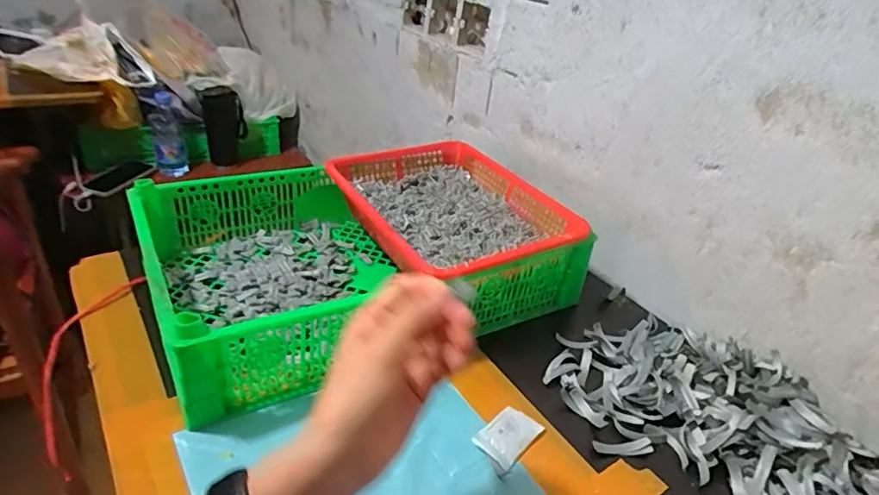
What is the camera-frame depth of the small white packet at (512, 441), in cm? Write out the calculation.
Opposite edges: (540, 423), (496, 474)
Physical span across the line of sight ~ 6.0 cm
Span in the image = sqrt((540 - 496)**2 + (474 - 423)**2) = 67 px
Focal length ~ 540 px
Distance from the camera = focal length * physical span / span in the image = 540 * 6.0 / 67 = 48.4 cm
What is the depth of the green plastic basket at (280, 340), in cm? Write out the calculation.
Opposite edges: (141, 180), (202, 427)
Physical span across the line of sight ~ 28.0 cm
Span in the image = sqrt((202 - 141)**2 + (427 - 180)**2) = 254 px
Distance from the camera = focal length * physical span / span in the image = 540 * 28.0 / 254 = 59.5 cm
